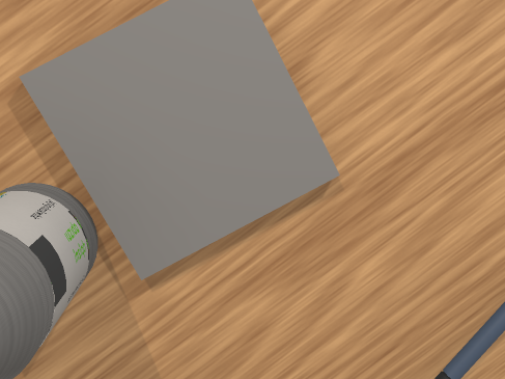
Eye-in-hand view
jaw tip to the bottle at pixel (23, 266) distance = 74 mm
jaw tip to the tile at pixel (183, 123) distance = 109 mm
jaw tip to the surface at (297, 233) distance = 114 mm
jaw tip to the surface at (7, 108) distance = 142 mm
